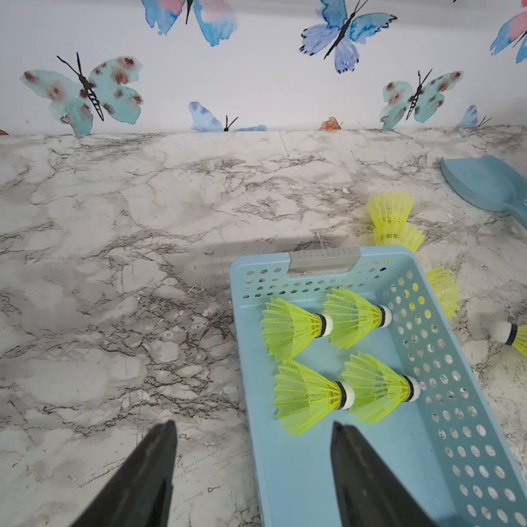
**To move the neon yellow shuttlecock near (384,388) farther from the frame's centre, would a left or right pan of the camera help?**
left

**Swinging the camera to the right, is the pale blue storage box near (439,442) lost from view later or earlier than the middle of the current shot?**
later

